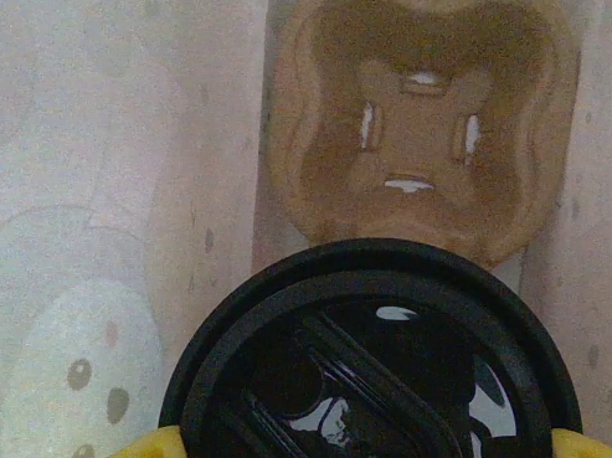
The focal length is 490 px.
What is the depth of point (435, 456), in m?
0.084
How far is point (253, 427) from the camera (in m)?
0.089
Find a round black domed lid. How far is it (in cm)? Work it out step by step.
Position in the image: (368, 400)
Edges: (163, 410), (577, 410)
Size in pixels = 577 - 163 = 414 px
Actual size ≈ 8.0 cm
Distance from the camera = focal length · actual size / size in pixels = 490 · 8.0 / 414 = 9.5 cm
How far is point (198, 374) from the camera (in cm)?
9.0
